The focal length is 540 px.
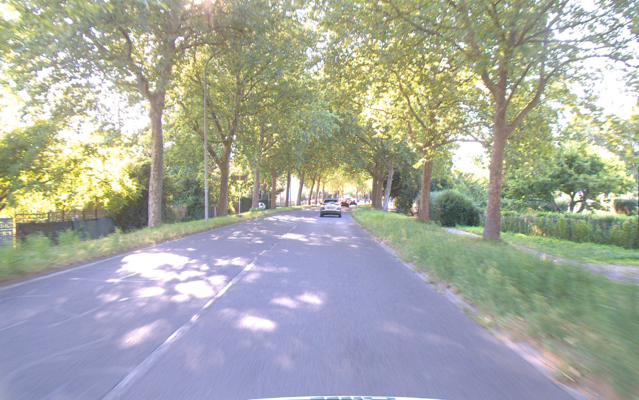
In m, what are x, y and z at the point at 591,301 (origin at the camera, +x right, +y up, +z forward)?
(2.89, -1.08, 5.82)

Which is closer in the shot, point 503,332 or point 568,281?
point 503,332

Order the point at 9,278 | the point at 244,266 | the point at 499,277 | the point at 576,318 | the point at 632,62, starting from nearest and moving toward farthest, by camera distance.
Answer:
the point at 576,318
the point at 499,277
the point at 9,278
the point at 244,266
the point at 632,62

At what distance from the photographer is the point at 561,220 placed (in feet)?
114

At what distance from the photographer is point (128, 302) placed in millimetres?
7776

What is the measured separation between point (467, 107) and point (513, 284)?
2244cm

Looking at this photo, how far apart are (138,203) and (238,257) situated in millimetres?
25478

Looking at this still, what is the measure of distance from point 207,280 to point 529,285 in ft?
18.3

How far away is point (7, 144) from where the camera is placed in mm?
25513

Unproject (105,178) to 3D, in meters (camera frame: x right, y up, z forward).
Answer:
(-13.03, 1.06, 31.88)

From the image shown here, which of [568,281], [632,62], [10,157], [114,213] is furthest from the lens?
[114,213]

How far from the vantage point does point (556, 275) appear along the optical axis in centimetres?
779

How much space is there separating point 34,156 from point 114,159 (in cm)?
728

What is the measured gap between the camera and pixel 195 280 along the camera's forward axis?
9.71 m

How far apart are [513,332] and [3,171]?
85.8ft

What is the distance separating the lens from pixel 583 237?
32600 millimetres

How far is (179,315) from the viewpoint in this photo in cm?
698

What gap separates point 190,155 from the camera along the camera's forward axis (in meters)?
41.1

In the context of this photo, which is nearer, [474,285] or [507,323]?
[507,323]

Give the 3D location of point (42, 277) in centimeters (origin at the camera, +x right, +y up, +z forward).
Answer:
(-535, -145, 1016)

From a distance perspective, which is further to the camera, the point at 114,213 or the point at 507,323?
the point at 114,213

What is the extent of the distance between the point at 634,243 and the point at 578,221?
5212 millimetres

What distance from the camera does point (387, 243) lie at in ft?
60.0
